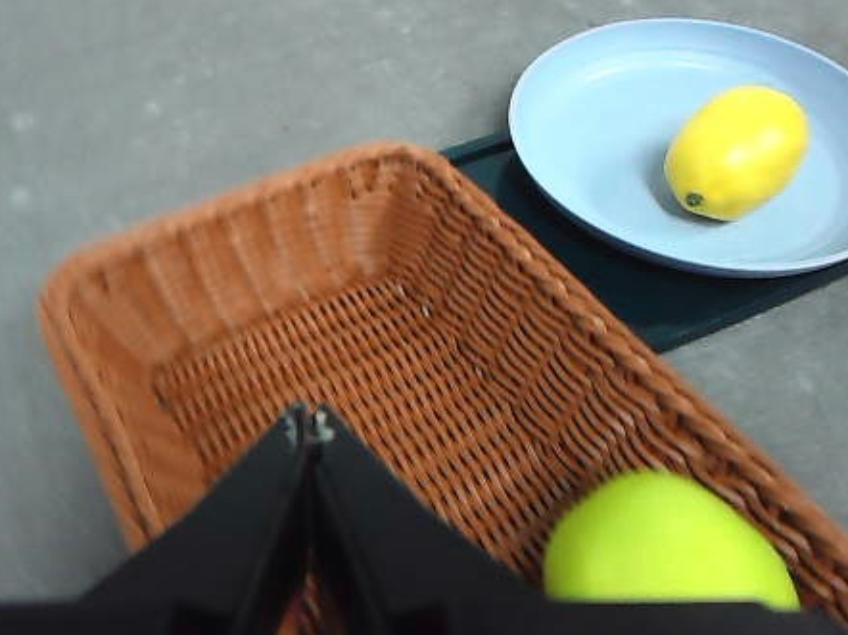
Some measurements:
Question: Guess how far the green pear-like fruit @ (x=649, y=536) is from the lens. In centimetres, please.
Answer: approximately 25.3 cm

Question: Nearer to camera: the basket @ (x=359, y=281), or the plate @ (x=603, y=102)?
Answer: the basket

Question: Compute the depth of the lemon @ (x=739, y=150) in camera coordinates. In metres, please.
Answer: approximately 0.415 m

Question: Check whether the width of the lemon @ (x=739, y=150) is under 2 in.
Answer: no

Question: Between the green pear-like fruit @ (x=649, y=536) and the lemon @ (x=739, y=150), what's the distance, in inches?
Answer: approximately 9.2 in

